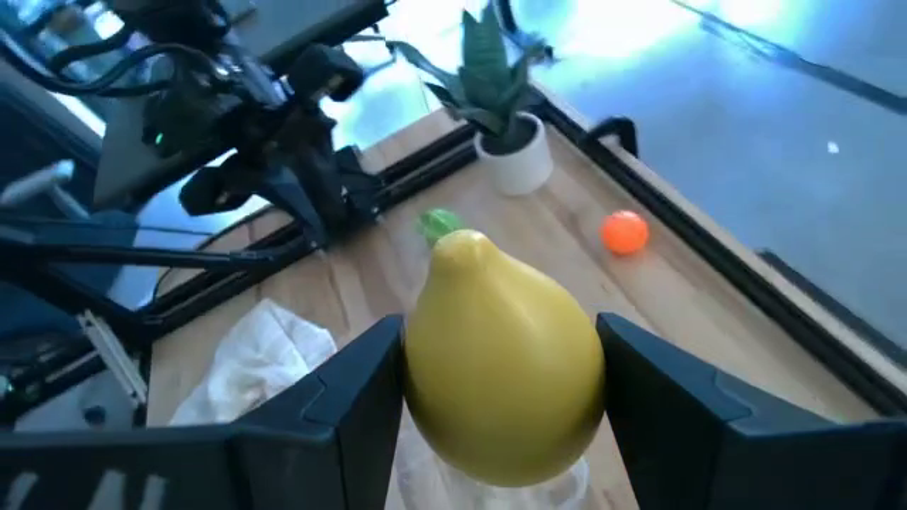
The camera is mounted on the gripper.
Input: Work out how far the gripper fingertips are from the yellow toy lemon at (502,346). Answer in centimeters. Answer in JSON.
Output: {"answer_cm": 2.5}
